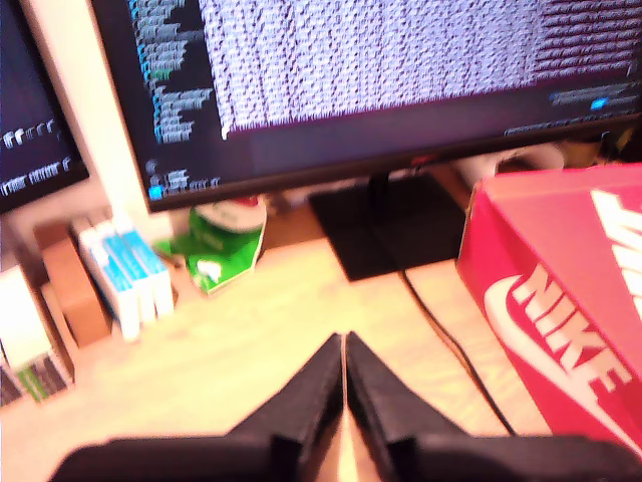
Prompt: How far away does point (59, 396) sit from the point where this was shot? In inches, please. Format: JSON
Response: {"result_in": 16.2}

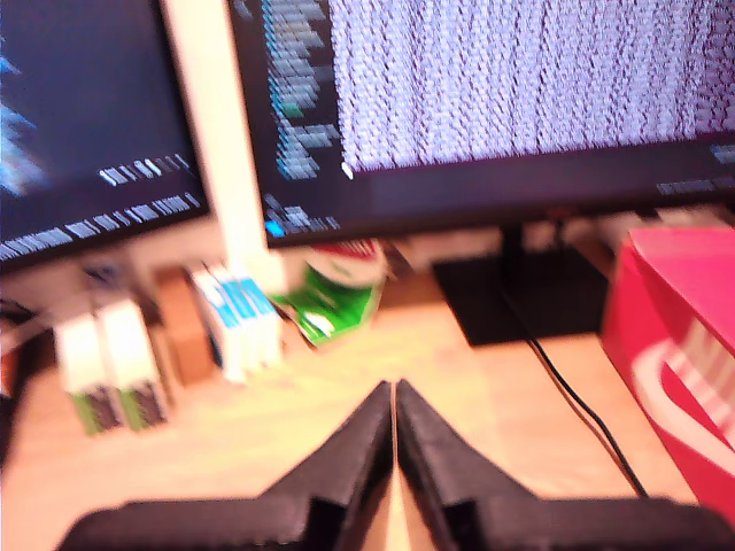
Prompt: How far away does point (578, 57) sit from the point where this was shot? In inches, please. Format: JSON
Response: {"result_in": 17.2}

